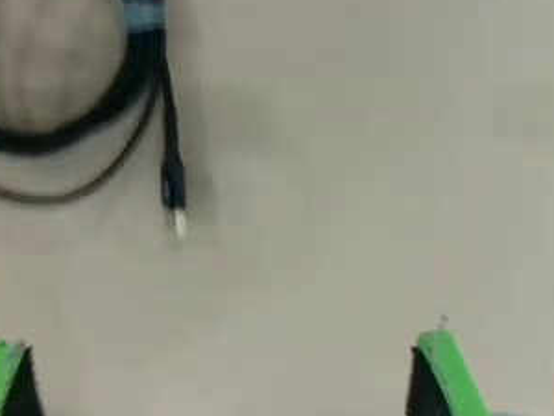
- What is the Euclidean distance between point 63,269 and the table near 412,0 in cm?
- Around 21.7 centimeters.
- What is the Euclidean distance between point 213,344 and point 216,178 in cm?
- Around 9.0 centimeters.
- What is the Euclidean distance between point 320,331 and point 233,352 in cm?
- Around 4.7 centimeters.
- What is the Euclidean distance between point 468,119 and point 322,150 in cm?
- Around 6.9 centimeters.
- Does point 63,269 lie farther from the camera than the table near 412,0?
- Yes.
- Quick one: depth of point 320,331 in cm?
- Around 33.5 centimeters.
